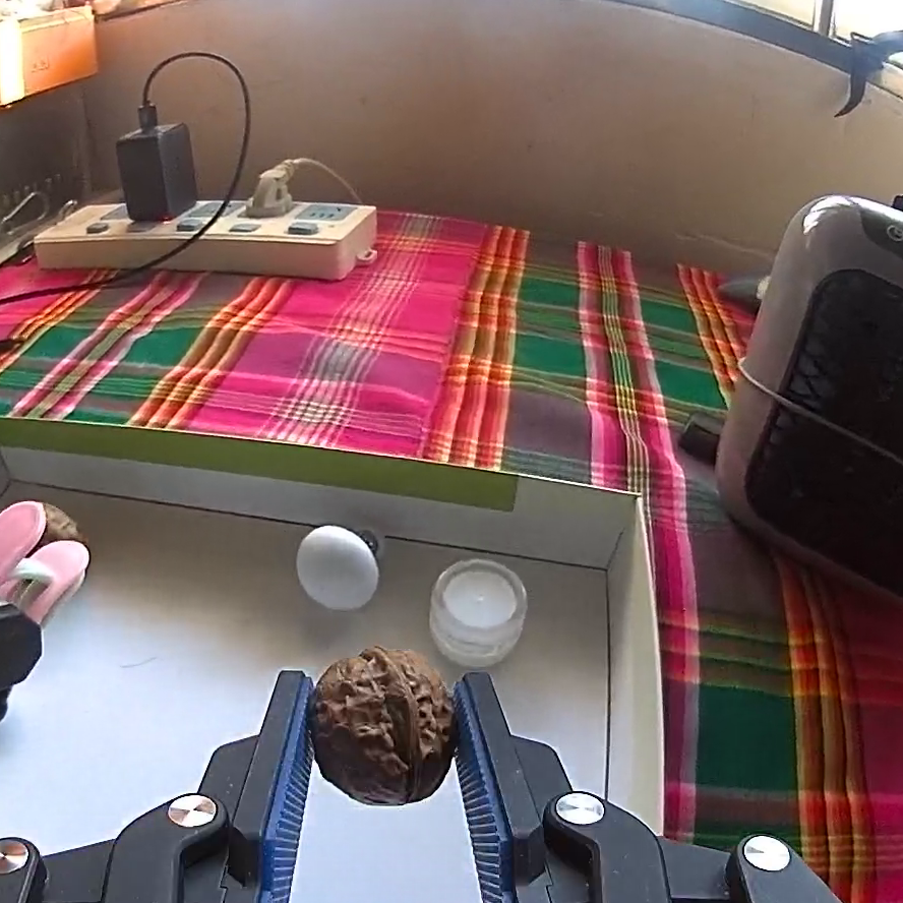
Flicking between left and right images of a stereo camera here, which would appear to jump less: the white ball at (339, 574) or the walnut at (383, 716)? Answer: The white ball.
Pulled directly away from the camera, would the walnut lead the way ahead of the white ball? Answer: No.
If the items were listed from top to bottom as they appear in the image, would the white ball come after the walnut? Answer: No.
